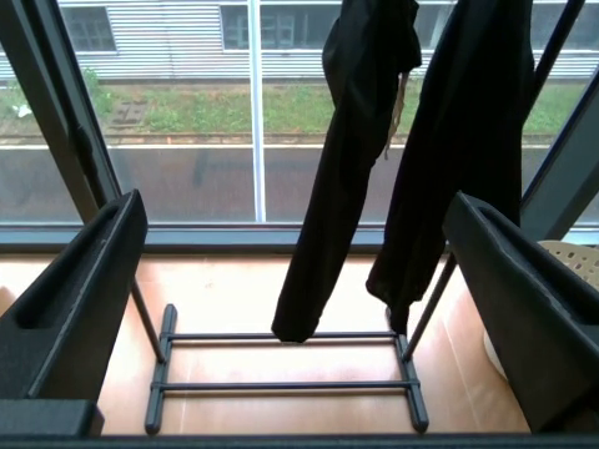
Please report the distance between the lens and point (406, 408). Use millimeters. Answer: 1226mm
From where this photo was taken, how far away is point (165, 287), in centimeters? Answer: 148.5cm
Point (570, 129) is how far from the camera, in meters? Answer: 1.057m
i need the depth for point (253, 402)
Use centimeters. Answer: 120.4cm
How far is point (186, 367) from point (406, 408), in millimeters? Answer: 685mm
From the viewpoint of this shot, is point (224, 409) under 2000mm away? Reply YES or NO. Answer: YES
